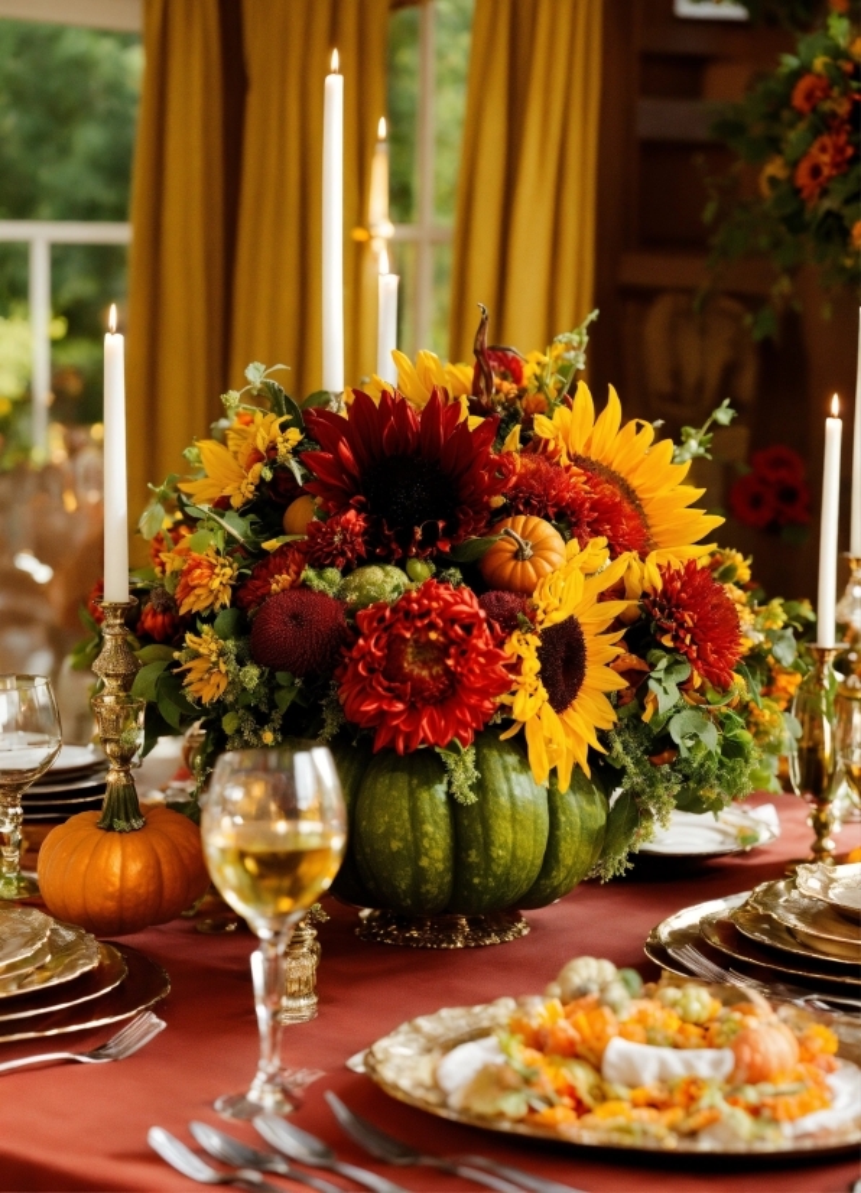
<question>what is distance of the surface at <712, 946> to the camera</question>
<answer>About 5.1 ft.</answer>
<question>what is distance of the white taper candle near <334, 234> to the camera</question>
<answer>About 5.4 ft.</answer>
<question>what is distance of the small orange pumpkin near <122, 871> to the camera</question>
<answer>About 5.2 ft.</answer>
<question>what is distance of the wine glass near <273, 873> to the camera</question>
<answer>About 4.2 ft.</answer>
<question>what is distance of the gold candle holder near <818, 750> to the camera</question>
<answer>About 5.9 ft.</answer>
